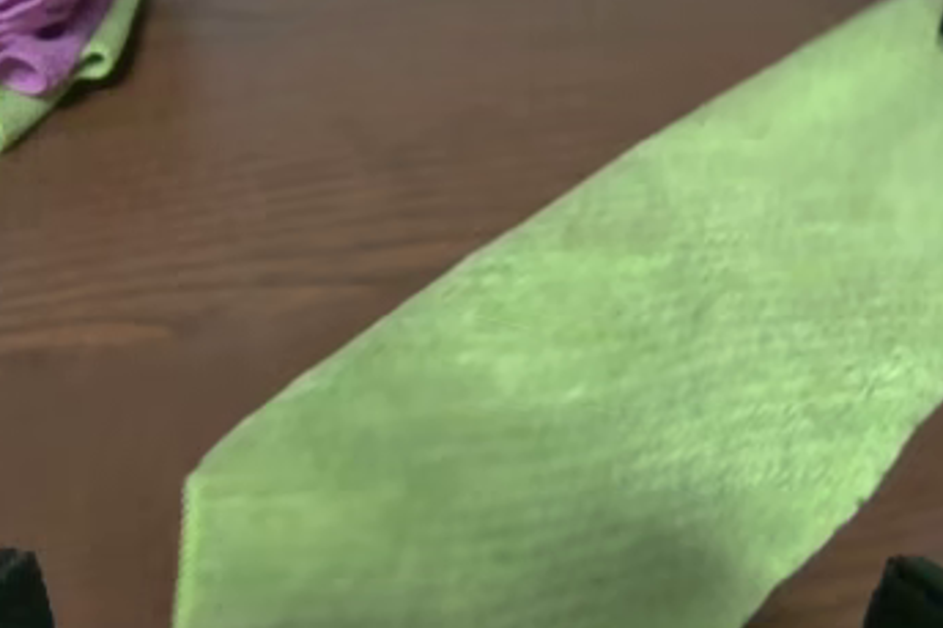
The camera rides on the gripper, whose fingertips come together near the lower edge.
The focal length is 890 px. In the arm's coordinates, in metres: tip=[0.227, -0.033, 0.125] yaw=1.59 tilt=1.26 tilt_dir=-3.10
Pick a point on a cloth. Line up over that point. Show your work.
Cloth: at (505, 516)
Spot straight below the gripper: below the picture
Gap right in the picture: about 0.008 m
Gap up in the picture: about 0.084 m
Picture right, in the arm's axes = (cos(yaw), sin(yaw)) = (cos(1.59), sin(1.59)) = (-0.019, 1.000)
Picture up, in the arm's axes = (-sin(yaw), cos(yaw)) = (-1.000, -0.019)
Move = gap right * picture right + gap up * picture up = 0.008 * (-0.019, 1.000) + 0.084 * (-1.000, -0.019) = (-0.084, 0.006) m
New position = tip + move = (0.227, -0.033) + (-0.084, 0.006) = (0.143, -0.027) m
Length of the move = sqrt((-0.084)^2 + 0.006^2) = 0.084 m
Lined up before moving (within 0.02 m)? 0.084 >= 0.02, so no
